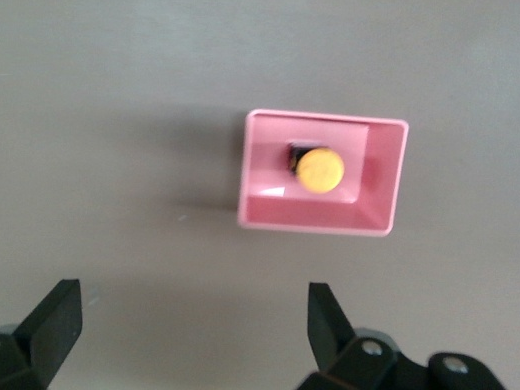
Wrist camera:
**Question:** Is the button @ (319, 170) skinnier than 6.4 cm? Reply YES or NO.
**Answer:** YES

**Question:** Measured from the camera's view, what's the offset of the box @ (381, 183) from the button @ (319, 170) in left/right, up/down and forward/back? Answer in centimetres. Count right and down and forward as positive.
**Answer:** +7.2, +1.5, +4.2

